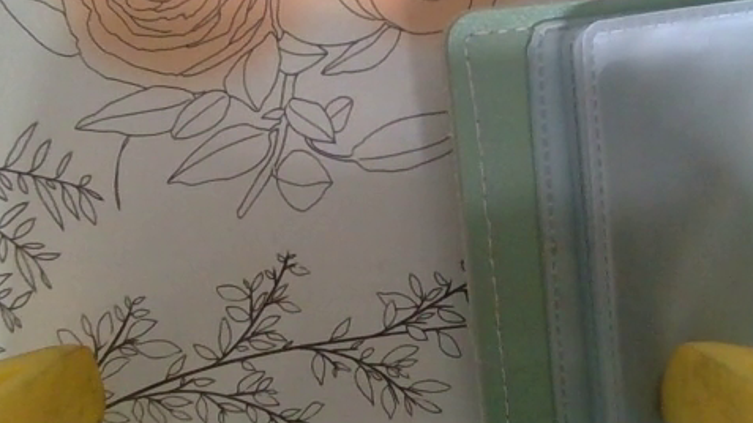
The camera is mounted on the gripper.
<question>How far should the end effector advance along its axis to be level with the card holder near <496, 239>? In cm, please. Reply in plain English.</question>
<answer>For the fingertips to be even with the card holder near <496, 239>, the arm must advance 0.6cm.</answer>
<question>Is the target, the card holder near <496, 239>, left or right of where the fingers are? Reply in plain English.</question>
<answer>To bring the tool in line with the card holder near <496, 239>, nudge it right.</answer>
<question>wrist camera vertical offset from the gripper's centerline to the card holder near <496, 239>
In cm, please. Reply in plain English.</question>
<answer>In the eye-in-hand camera, the up/down gap between the gripper's aim and the card holder near <496, 239> is 2.0cm up.</answer>
